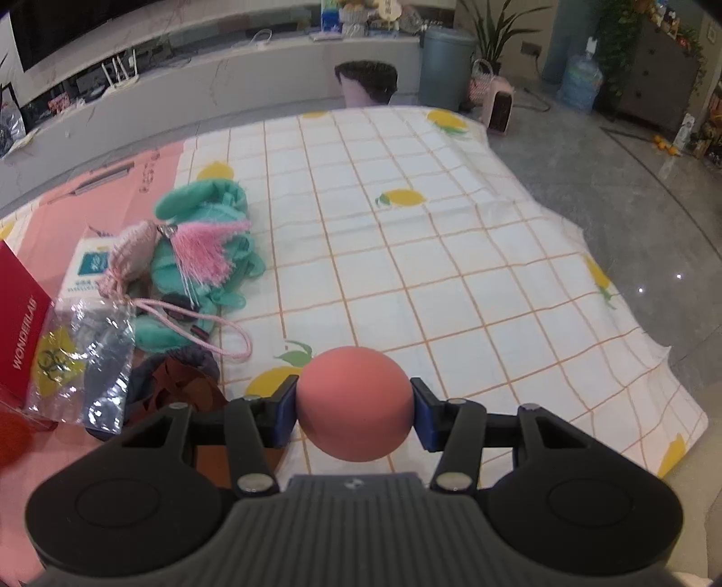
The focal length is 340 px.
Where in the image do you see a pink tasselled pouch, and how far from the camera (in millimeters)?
[135,249], 219 millimeters

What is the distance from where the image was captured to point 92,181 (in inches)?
14.72

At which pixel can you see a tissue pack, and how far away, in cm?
(85, 267), 23.8 cm

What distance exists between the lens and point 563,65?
159.3cm

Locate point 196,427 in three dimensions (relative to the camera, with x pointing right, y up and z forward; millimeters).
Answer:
(-45, -35, 84)

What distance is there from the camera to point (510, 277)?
0.275m

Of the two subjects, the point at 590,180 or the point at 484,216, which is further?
the point at 590,180

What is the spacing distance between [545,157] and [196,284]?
4.903 ft

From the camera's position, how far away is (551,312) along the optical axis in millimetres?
255

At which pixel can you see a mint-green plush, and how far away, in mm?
(167, 263), 248 mm

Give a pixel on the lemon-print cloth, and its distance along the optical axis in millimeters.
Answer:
(429,252), 291 millimeters

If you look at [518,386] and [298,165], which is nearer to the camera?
[518,386]

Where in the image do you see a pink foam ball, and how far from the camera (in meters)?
(354,401), 0.116 meters

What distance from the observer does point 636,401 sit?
199 millimetres

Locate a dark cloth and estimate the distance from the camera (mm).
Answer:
[205, 361], 209 mm

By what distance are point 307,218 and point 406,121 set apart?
0.815ft

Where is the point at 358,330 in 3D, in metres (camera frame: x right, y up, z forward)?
(0.002, -0.019, 0.249)

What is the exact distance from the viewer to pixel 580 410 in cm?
20.4

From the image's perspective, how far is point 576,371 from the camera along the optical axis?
0.731 ft

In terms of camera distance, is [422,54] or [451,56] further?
[422,54]

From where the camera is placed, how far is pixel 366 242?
29.8cm

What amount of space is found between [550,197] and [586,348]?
105.2 cm

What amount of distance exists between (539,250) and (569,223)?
0.438 feet
